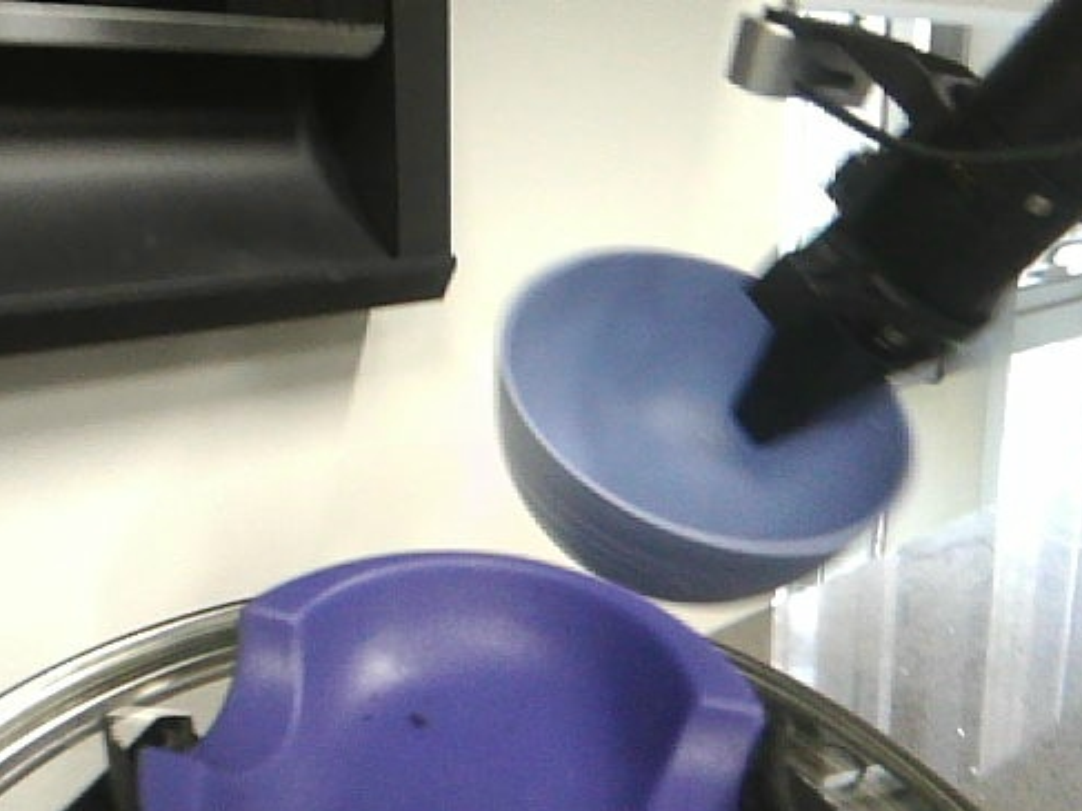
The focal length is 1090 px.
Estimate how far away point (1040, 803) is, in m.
0.626
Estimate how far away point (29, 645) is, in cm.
51.7
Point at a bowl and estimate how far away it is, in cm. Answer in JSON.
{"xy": [627, 356], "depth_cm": 40.8}
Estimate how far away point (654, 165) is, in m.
0.711
